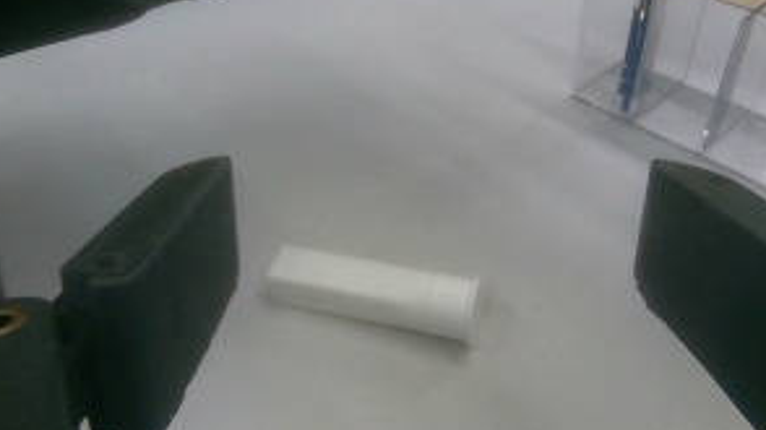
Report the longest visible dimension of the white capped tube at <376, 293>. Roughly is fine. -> 9 centimetres
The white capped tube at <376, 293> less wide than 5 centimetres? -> yes
